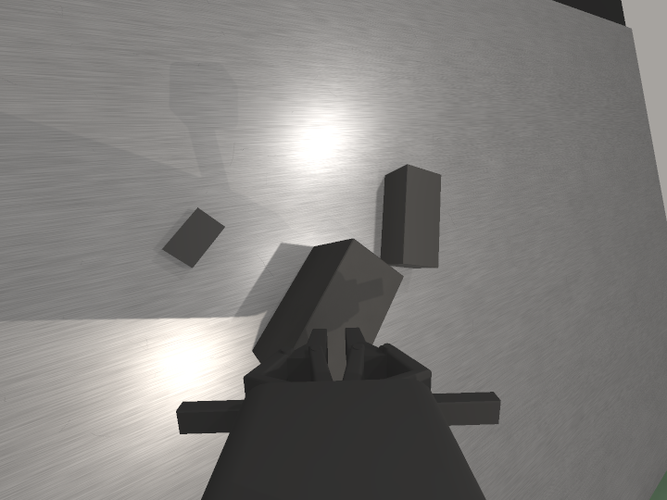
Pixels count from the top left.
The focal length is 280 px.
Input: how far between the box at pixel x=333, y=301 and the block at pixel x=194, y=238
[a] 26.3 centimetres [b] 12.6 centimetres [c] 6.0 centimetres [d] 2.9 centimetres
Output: b
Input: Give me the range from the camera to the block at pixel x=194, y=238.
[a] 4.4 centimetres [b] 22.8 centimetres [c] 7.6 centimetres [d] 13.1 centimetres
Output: b
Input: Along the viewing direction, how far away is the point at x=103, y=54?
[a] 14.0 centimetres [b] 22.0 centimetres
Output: b
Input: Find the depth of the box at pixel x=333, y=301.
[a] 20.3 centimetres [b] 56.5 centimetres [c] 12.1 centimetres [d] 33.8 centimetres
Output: a
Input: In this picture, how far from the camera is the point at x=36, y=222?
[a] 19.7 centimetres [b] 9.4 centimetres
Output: a
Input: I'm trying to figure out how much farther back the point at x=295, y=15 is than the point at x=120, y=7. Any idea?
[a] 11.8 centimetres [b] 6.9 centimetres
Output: b
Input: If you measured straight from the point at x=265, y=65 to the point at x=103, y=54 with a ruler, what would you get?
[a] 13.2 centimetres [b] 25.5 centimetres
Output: a
